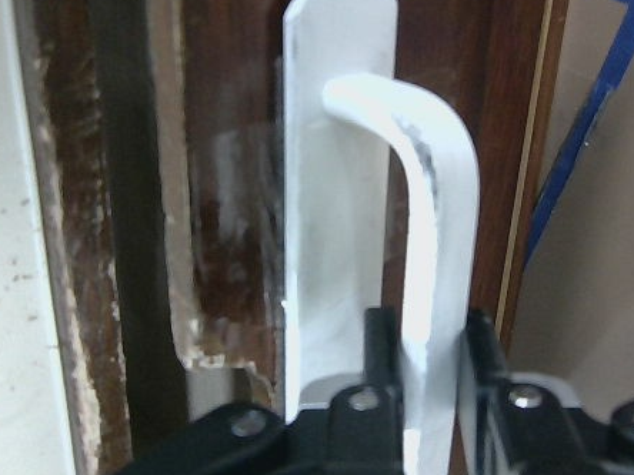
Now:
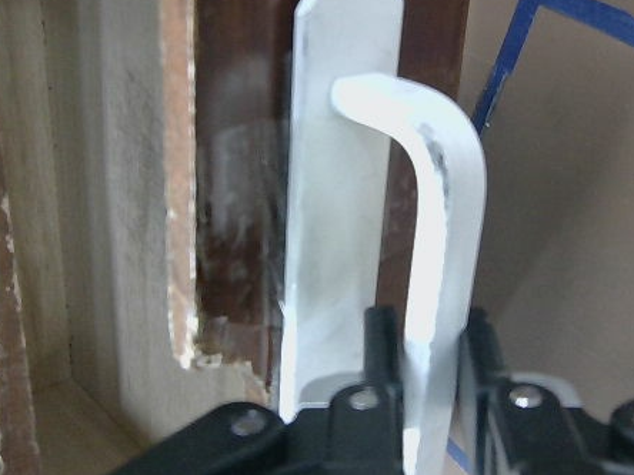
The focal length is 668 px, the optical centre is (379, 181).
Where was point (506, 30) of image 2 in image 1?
[611, 43]
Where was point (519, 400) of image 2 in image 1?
on the gripper
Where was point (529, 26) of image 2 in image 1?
out of view
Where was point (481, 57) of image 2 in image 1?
[581, 72]
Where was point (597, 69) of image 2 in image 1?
out of view
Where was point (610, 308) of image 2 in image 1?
out of view
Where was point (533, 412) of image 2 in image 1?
on the gripper
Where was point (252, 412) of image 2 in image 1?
on the gripper
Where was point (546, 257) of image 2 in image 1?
out of view
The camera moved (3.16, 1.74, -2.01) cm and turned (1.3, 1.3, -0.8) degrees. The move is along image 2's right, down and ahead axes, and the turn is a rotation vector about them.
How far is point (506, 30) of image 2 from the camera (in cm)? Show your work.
In image 1: (611, 43)
Lens distortion: small
With the camera's turn undone = (611, 43) rotated by (-1.3, -1.3, 0.8) degrees = (595, 63)
Parallax in x = 595 - 506 = 89 px
Pixels from centre = 595 - 379 = 216 px
Depth = (focal length × move right - pixels from centre × move ahead) / parallax = (668 × 3.16 - 216 × (-2.01)) / 89 = (2110.88 - (-434.16)) / 89 = 2545.04 / 89 = 28.6 cm
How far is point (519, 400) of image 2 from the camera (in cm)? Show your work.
In image 1: it moves with the camera, so can't triangulate
Depth by eye ≈ 11.0 cm
